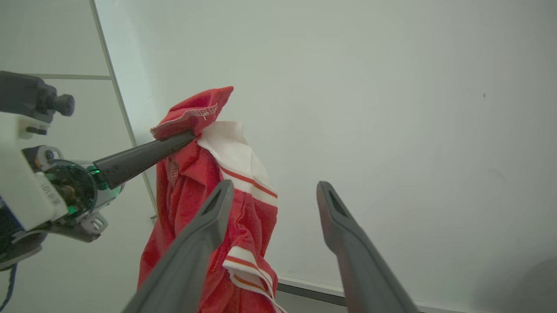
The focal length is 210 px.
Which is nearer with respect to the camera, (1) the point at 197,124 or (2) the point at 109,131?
(1) the point at 197,124

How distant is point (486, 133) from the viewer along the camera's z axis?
1.290ft

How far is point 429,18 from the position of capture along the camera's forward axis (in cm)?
38.1

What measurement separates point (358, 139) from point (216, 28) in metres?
0.512

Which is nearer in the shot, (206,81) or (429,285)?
(429,285)

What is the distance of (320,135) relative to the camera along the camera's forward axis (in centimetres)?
55.7

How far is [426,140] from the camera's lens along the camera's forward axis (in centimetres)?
44.7

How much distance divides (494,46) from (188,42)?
0.771 metres

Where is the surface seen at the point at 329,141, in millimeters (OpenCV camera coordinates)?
(139, -86, 549)

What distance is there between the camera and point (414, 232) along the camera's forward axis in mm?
517

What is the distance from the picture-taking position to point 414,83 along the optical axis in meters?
0.426

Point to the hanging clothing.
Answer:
[191, 191]

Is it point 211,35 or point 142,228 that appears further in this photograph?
point 142,228

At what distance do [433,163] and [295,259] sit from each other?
1.674ft

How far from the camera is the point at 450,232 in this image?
1.564 ft

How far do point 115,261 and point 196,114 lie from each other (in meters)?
0.778

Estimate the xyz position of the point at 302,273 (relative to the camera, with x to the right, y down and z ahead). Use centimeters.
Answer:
(9.3, 35.0, 73.6)

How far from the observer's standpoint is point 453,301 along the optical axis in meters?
0.518
